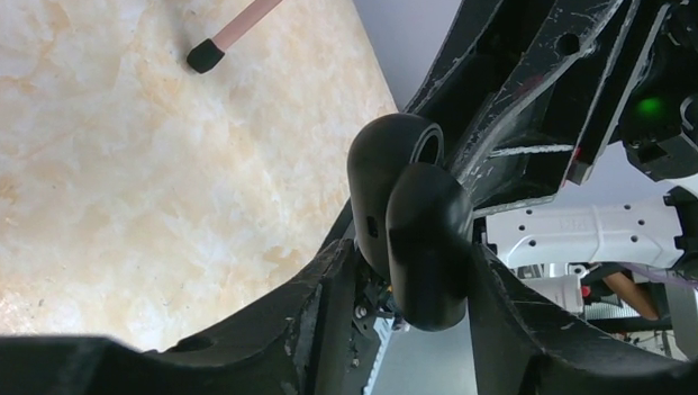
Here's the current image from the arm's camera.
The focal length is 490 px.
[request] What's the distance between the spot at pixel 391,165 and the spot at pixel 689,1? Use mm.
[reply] The distance is about 181 mm.
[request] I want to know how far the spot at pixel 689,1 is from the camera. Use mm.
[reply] I'd say 205 mm.
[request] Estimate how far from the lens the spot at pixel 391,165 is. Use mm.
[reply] Depth: 134 mm.
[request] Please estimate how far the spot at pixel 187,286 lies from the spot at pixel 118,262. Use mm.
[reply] They're about 56 mm apart.
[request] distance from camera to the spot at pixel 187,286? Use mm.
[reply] It's about 367 mm away.
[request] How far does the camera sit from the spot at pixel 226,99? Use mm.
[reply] 433 mm or so.
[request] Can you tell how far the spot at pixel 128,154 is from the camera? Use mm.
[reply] I'd estimate 344 mm.
